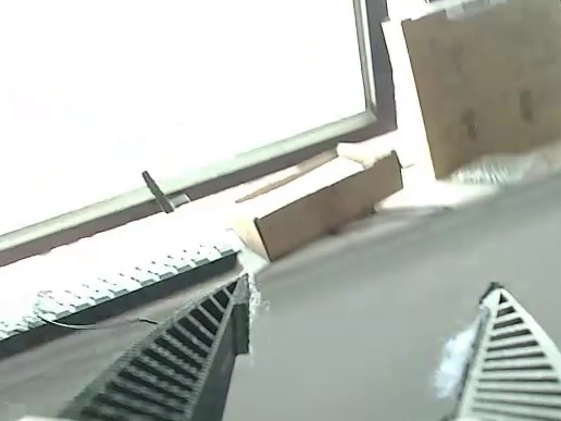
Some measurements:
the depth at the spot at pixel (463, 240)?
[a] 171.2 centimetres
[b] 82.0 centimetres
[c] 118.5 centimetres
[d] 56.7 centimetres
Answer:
d
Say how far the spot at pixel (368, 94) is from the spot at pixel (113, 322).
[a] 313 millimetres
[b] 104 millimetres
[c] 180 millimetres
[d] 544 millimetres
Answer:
d
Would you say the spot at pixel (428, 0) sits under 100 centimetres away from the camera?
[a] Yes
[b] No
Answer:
a
